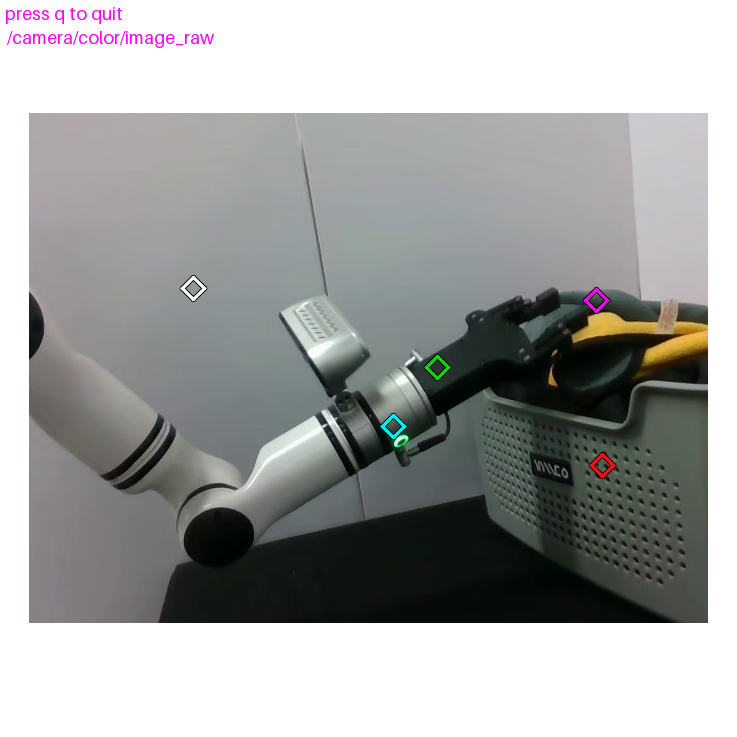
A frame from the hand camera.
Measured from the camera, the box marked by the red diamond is 50.0 centimetres away.
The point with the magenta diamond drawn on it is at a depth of 53.4 centimetres.
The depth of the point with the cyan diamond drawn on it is 47.3 centimetres.
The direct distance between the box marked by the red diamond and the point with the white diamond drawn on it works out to 44.5 centimetres.
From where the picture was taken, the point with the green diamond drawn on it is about 49.0 centimetres away.
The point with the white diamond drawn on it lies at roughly 68.8 centimetres from the camera.
